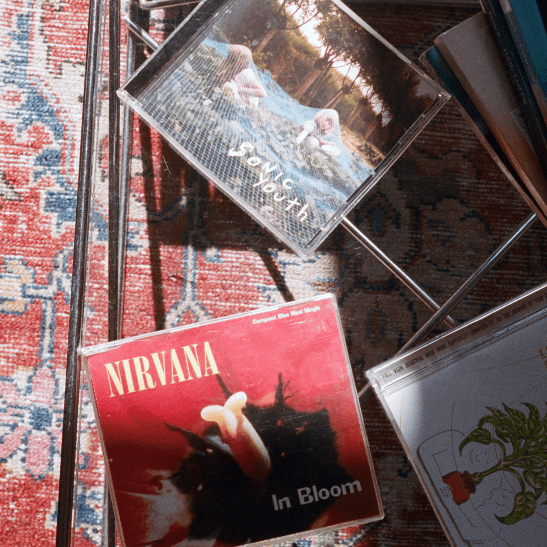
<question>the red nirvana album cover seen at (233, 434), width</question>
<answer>about 14.2cm</answer>
